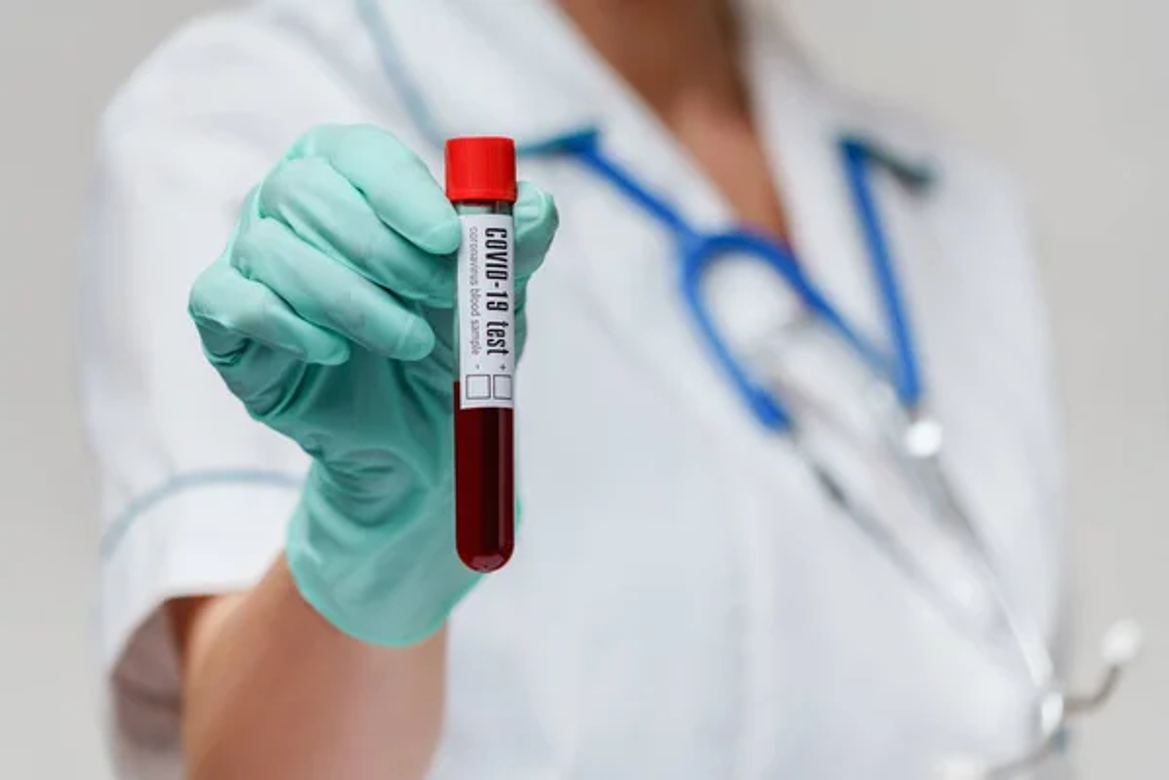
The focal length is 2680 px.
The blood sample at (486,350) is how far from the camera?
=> 644 mm, roughly.
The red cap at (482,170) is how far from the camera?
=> 650 mm, roughly.
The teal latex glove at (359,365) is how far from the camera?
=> 704 mm, roughly.
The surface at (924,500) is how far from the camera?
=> 923 mm, roughly.
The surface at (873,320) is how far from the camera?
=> 968 mm, roughly.
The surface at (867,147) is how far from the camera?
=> 1045 mm, roughly.
